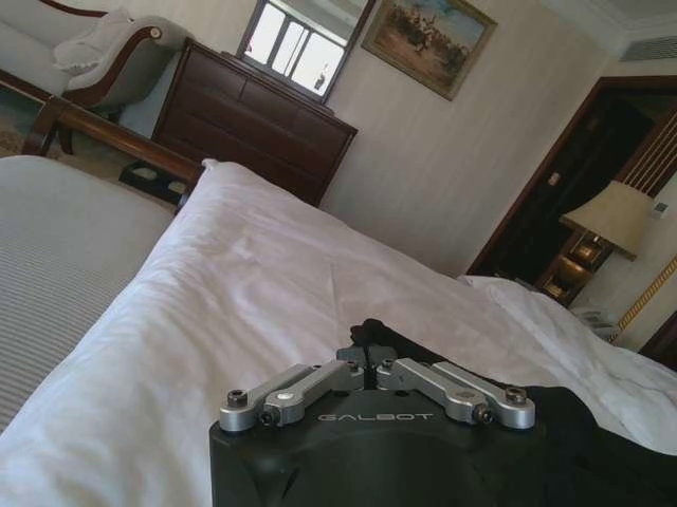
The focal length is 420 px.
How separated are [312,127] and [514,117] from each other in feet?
5.586

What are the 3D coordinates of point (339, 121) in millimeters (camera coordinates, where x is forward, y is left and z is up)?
(2716, 13, 898)

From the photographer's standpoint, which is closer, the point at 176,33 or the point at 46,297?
the point at 46,297

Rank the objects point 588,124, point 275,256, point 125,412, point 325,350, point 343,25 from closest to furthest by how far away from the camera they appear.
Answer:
point 125,412, point 325,350, point 275,256, point 343,25, point 588,124

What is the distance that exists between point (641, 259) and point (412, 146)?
1.747 meters

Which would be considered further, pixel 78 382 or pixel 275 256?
pixel 275 256

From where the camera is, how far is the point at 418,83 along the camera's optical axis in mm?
3130

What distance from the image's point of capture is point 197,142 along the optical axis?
8.710 feet

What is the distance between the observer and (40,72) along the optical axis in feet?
7.225

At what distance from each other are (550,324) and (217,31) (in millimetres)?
2781

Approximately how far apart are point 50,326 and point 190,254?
0.239 meters

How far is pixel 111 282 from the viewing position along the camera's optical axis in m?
0.813

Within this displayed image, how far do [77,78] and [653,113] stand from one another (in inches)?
146.46

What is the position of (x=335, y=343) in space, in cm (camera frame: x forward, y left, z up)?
(66.0, 0.8, -13.4)

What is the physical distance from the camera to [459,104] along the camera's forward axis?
3.224m

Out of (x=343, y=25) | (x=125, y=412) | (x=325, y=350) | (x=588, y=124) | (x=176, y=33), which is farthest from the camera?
(x=588, y=124)

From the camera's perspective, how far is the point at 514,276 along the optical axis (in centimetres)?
354.9

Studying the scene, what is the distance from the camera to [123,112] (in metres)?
2.880

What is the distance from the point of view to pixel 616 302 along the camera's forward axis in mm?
2308

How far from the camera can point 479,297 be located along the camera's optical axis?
1.529m

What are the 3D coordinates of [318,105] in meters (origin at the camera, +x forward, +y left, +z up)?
(2.835, 0.150, 1.053)

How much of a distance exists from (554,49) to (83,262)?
11.617ft

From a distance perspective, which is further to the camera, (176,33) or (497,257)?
(497,257)
